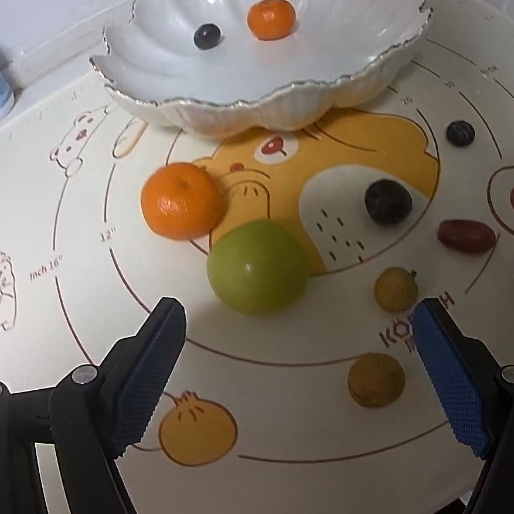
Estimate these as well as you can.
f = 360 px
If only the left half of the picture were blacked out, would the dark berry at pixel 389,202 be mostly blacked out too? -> no
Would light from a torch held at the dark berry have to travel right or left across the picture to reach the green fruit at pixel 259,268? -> left
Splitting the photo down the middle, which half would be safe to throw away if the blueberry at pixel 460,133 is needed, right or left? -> left
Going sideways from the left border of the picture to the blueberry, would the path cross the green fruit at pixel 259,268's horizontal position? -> yes
